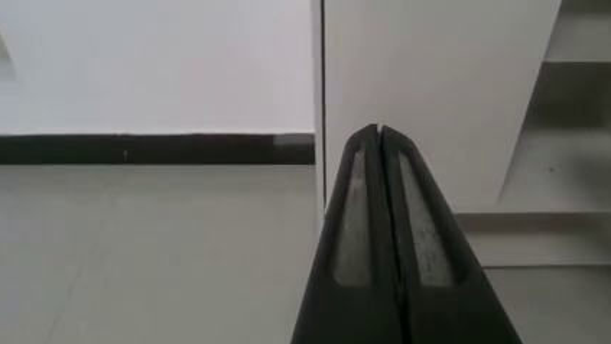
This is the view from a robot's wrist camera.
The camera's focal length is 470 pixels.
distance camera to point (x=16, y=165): 100 cm
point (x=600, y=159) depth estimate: 76 cm
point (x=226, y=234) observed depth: 86 cm
